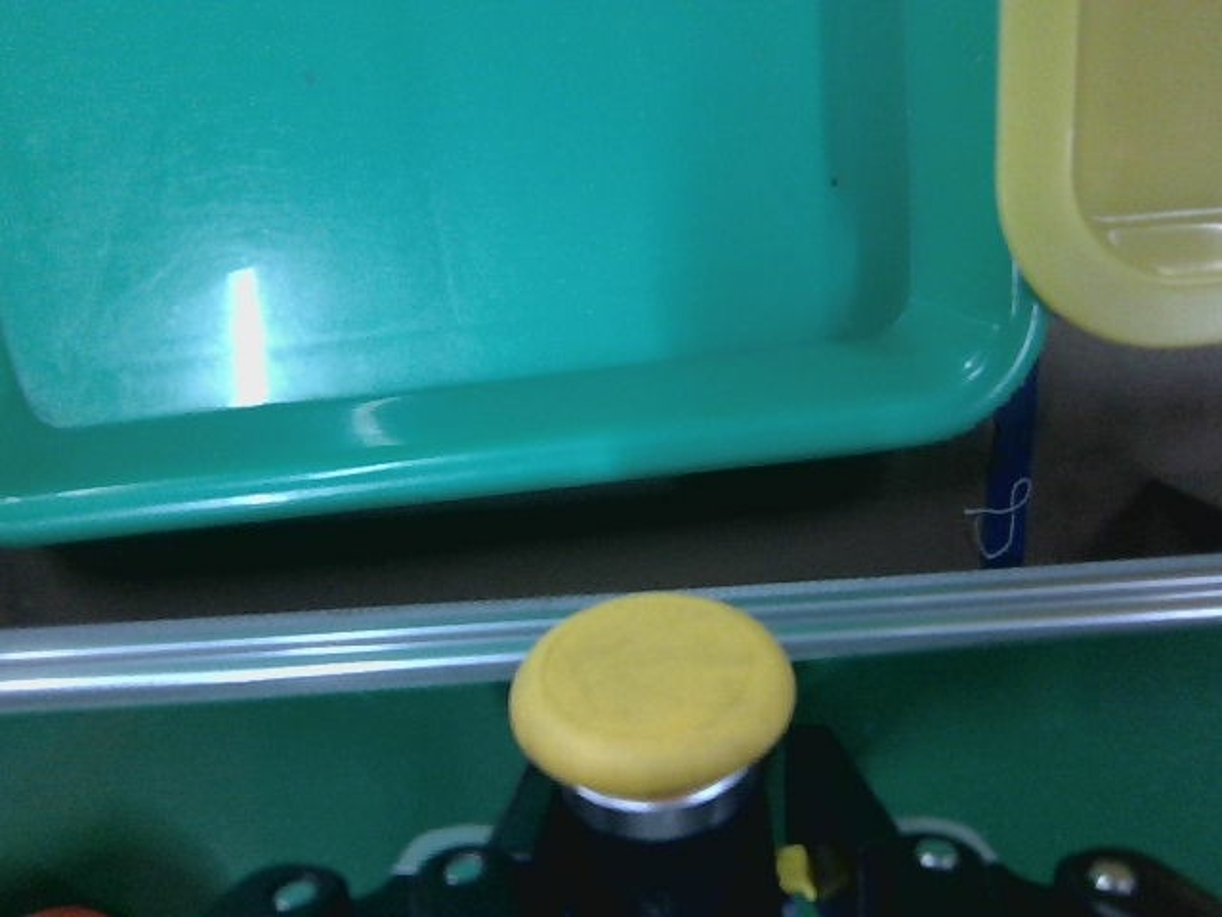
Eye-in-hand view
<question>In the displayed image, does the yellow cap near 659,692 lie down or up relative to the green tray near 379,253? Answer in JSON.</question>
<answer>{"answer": "down"}</answer>
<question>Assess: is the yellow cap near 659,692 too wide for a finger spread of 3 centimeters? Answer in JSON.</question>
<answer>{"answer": true}</answer>
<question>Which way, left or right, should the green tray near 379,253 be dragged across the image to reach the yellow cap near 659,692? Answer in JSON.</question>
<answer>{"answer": "right"}</answer>
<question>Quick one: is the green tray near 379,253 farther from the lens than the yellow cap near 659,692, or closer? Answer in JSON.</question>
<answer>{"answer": "farther"}</answer>
